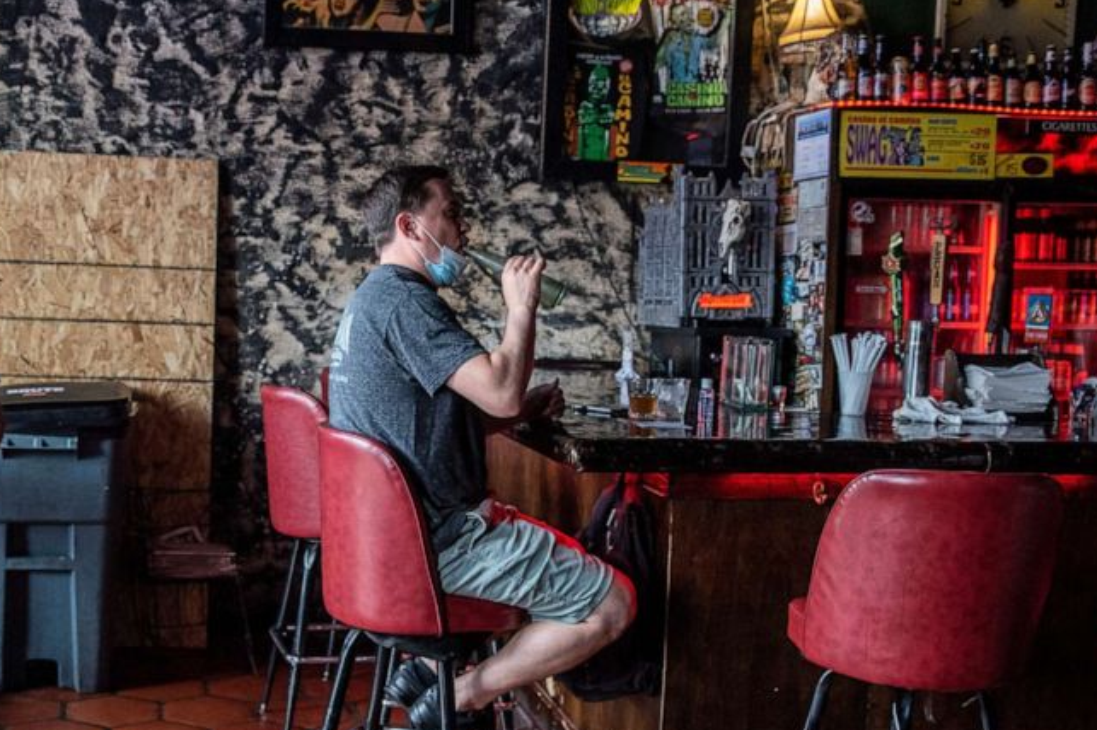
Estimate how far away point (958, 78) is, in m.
5.625
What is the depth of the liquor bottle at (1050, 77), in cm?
571.5
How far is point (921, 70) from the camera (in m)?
5.582
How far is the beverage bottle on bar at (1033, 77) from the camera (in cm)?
571.1
